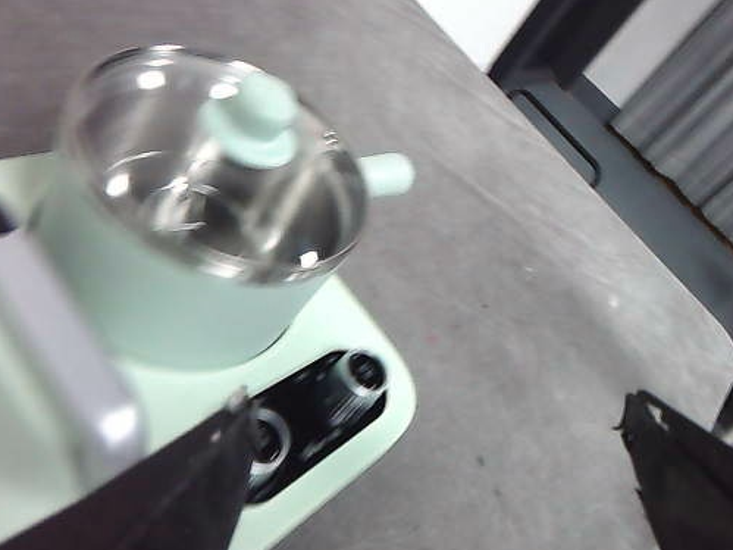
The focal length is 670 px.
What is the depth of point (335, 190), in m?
0.383
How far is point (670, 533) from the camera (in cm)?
10.3
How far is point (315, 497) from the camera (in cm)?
35.4
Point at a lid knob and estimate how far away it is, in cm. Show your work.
Position in the image: (250, 122)
Endpoints: (220, 147), (297, 101)
Apparent span = sqrt((297 - 220)^2 + (147 - 101)^2) = 90 px
Physical span: about 4.5 cm
Distance = focal length * physical span / apparent span = 670 * 4.5 / 90 = 33.5 cm
